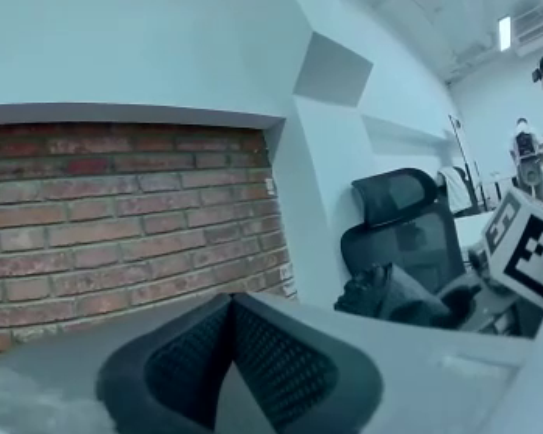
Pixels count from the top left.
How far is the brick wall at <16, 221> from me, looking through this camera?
14 in
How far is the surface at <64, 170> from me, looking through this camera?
17 in
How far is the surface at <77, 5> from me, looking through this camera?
12 in
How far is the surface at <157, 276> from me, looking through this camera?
22 in
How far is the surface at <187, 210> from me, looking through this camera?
25 in
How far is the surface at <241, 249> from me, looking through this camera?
29 in
